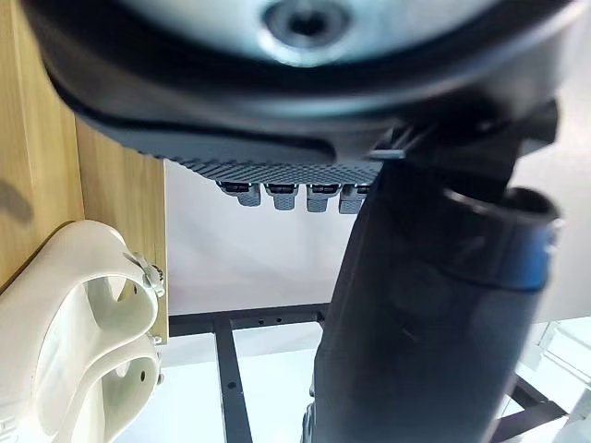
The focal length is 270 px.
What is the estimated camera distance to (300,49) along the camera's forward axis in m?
0.042

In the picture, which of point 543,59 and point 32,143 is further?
point 32,143

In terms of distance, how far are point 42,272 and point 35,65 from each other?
0.115m

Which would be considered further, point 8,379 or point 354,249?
point 8,379

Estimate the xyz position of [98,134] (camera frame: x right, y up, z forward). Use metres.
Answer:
(-0.175, 0.085, 0.232)

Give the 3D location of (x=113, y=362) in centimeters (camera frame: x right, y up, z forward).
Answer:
(-14.5, -9.6, 20.7)

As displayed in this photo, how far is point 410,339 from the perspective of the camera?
5.4 cm

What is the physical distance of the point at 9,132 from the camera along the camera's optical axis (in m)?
0.138

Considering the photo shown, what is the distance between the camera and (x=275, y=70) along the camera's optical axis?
0.142ft

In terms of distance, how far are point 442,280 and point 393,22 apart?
0.139 feet

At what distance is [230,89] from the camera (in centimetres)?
4.5

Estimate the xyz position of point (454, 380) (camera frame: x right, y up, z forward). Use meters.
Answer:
(0.029, -0.028, 0.053)

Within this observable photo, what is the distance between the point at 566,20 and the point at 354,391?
0.073 metres

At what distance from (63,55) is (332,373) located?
77 millimetres

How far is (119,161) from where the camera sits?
24.9cm

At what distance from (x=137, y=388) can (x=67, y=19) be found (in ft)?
0.994

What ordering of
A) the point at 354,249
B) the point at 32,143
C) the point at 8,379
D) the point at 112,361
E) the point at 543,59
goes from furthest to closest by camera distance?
the point at 112,361 → the point at 32,143 → the point at 8,379 → the point at 354,249 → the point at 543,59

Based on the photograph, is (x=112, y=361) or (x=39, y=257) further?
(x=112, y=361)

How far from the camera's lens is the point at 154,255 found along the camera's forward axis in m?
0.302

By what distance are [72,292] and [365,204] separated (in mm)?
188

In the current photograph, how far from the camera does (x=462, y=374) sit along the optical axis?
52 mm

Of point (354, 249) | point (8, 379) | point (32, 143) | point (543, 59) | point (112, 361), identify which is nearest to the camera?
point (543, 59)

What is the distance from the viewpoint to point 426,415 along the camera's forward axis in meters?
0.055
